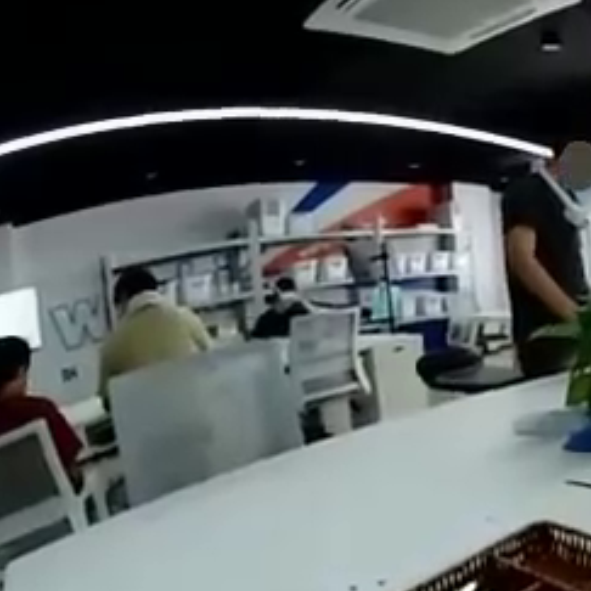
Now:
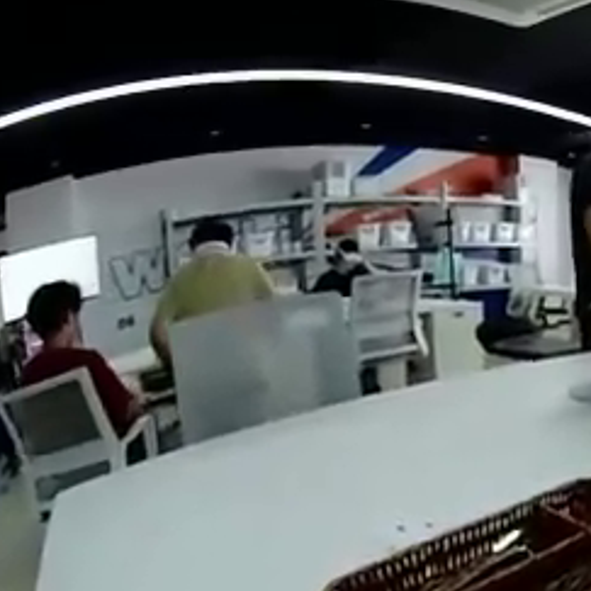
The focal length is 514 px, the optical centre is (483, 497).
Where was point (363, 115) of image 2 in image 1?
[296, 151]
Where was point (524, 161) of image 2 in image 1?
[456, 188]
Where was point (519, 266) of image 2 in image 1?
[456, 294]
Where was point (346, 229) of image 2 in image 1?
[283, 268]
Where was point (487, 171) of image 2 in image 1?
[420, 201]
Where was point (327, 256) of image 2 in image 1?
[265, 296]
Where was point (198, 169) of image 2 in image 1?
[135, 213]
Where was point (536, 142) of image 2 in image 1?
[468, 168]
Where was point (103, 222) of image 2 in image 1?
[43, 272]
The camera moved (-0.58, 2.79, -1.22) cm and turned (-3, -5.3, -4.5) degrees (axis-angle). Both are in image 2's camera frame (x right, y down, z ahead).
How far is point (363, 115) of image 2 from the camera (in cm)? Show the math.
In image 1: (296, 151)
Lens distortion: too large to triangulate
Depth ≈ 372.2 cm
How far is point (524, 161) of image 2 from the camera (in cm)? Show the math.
In image 1: (456, 188)
Lens distortion: too large to triangulate
Depth ≈ 491.0 cm
